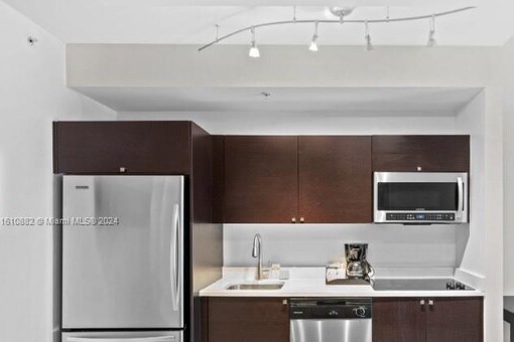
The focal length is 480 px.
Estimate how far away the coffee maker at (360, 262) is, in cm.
368.8
